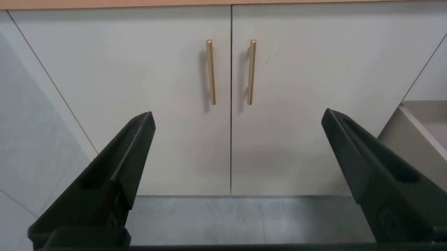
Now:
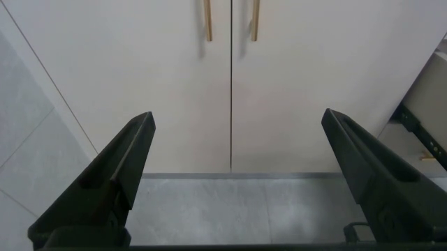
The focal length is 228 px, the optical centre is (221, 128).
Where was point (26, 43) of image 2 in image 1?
[62, 102]
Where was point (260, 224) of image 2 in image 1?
[257, 240]
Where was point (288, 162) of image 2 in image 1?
[281, 186]
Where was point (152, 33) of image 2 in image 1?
[166, 95]
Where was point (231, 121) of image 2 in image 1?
[231, 157]
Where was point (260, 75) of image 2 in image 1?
[255, 124]
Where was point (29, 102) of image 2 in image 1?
[62, 146]
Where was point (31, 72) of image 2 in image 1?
[64, 121]
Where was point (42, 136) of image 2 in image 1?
[70, 172]
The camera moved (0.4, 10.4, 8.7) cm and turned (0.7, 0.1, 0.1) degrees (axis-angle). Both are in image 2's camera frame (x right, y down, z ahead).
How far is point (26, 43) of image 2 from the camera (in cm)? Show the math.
Match in image 1: (62, 102)
Lens distortion: small
Without the rotation = (62, 102) rotated by (-0.7, -0.1, -0.1) degrees = (62, 105)
Parallax in y = 105 − 43 = 62 px
Pixels from centre = 105 − 128 = -23 px
Depth = (focal length × move down − pixels from centre × move ahead) / parallax = (228 × 10.4 − (-23) × 8.7) / 62 = (2371.2 − (-200.1)) / 62 = 2571.3 / 62 = 41.5 cm
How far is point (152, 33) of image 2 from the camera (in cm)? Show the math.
Match in image 1: (166, 95)
Lens distortion: small
Without the rotation = (166, 95) rotated by (-0.7, -0.1, -0.1) degrees = (166, 98)
Parallax in y = 98 − 33 = 65 px
Pixels from centre = 98 − 128 = -30 px
Depth = (focal length × move down − pixels from centre × move ahead) / parallax = (228 × 10.4 − (-30) × 8.7) / 65 = (2371.2 − (-261)) / 65 = 2632.2 / 65 = 40.5 cm
